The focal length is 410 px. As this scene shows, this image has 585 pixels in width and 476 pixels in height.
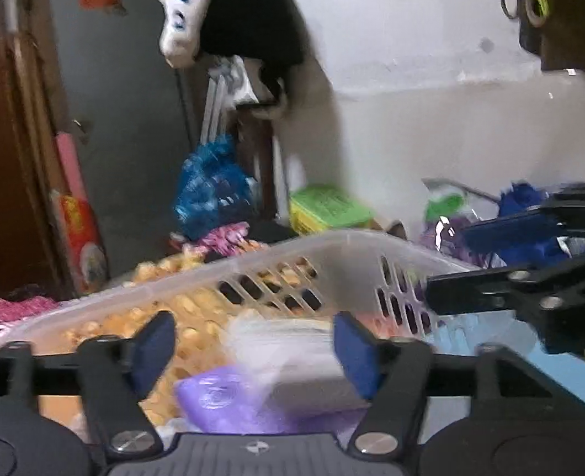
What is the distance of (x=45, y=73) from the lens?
2.111 metres

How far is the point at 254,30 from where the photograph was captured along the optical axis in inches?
45.31

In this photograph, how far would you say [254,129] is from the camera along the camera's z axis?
1638 millimetres

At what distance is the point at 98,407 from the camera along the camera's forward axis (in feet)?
0.216

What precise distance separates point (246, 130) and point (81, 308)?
5.027 ft

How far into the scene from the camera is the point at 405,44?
3.043 ft

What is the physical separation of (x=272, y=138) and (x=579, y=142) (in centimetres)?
120.5

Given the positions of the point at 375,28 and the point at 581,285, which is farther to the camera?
the point at 375,28

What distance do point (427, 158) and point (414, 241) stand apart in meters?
0.242

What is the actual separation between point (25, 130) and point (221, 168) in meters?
1.364

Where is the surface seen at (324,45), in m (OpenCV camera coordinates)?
(0.109, -0.600, 1.185)

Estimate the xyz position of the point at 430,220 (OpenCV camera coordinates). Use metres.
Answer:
(0.338, -0.041, 0.968)

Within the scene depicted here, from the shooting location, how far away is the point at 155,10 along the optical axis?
7.470 feet

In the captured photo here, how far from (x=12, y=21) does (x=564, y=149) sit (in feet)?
9.662

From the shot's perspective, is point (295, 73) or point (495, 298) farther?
point (295, 73)

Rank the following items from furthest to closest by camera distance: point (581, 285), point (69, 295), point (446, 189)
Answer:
1. point (69, 295)
2. point (446, 189)
3. point (581, 285)

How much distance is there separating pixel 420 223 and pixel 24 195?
1965 mm

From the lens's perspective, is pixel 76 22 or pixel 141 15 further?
pixel 141 15

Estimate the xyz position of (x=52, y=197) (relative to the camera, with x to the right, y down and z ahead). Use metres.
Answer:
(-1.421, -0.236, 2.134)

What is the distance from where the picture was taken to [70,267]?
2211 mm

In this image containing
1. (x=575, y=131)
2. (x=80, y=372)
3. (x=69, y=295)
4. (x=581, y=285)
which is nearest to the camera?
(x=80, y=372)

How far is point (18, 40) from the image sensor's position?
1939 mm

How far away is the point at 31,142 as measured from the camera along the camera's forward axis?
204.6 cm
